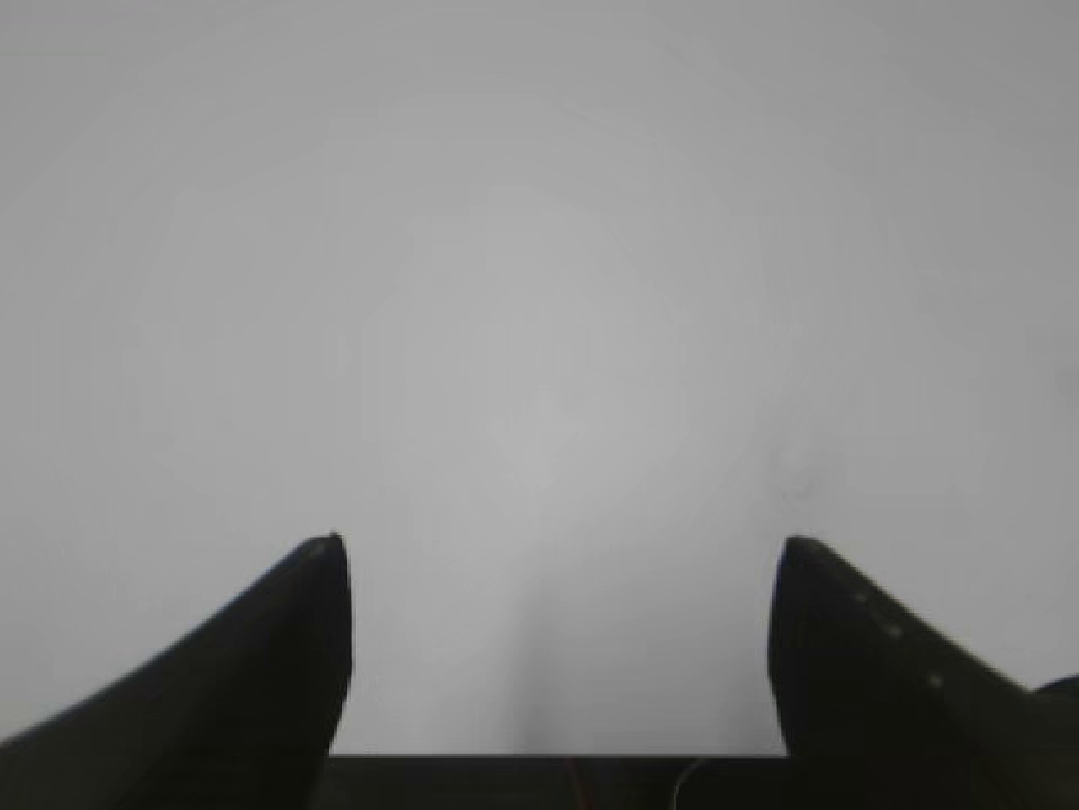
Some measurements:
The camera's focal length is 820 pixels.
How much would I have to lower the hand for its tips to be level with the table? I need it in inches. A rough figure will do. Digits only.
7
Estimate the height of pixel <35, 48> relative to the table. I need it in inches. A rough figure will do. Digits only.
0
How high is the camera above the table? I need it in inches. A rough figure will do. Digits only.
12
